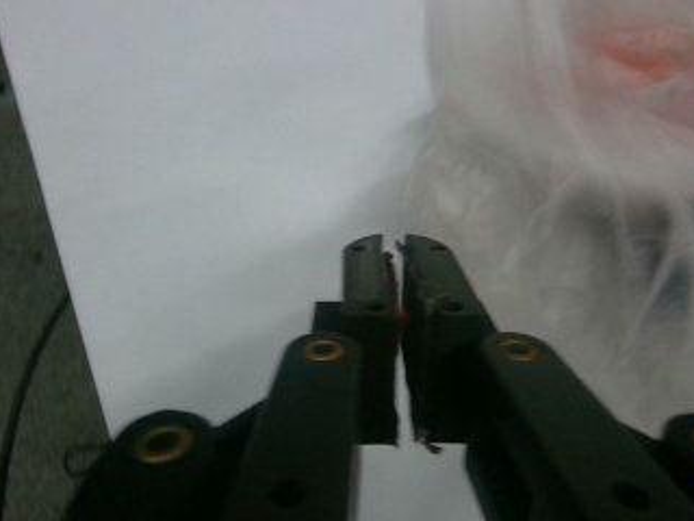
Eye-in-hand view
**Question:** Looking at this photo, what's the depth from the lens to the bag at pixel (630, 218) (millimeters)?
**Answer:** Looks like 213 millimeters.

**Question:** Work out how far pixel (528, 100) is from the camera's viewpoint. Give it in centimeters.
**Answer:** Pixel (528, 100) sits about 25.4 centimeters away.

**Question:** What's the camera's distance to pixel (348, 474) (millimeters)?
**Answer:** The camera is 52 millimeters from pixel (348, 474).

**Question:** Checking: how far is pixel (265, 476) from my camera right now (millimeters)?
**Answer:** I'd estimate 52 millimeters.

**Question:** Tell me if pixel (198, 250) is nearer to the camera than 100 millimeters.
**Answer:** nope

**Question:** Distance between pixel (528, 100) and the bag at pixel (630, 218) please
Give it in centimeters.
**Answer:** Somewhere around 8.5 centimeters.

